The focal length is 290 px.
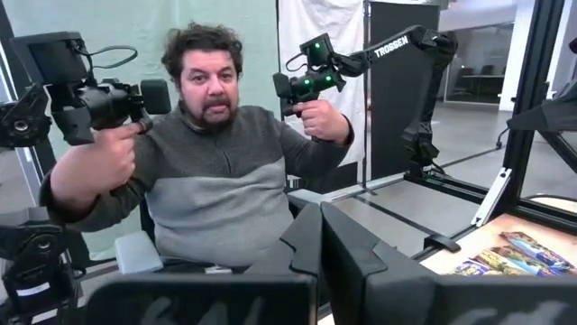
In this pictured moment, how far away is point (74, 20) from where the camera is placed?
1391mm

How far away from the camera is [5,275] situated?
377mm

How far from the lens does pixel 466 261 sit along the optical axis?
0.52 m

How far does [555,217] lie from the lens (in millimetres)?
626

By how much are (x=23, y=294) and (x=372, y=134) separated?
2.84 meters

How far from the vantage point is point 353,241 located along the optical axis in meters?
0.07

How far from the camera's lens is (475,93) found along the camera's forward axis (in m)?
4.70

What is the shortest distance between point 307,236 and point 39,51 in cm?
39.9

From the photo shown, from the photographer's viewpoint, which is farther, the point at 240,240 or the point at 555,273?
the point at 240,240

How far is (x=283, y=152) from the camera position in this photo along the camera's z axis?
3.006ft

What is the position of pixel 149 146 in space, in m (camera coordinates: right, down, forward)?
(-0.356, -0.045, 0.736)

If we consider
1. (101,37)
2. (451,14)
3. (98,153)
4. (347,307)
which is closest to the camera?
(347,307)

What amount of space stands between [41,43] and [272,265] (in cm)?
40.5

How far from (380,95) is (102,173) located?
2.71 metres

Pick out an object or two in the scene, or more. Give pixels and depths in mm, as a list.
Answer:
- person [211,181]: 792 mm

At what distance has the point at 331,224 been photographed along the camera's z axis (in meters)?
0.09

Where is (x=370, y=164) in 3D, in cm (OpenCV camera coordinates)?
(82.9, 0.2, 303.8)

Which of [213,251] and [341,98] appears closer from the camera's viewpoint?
[213,251]
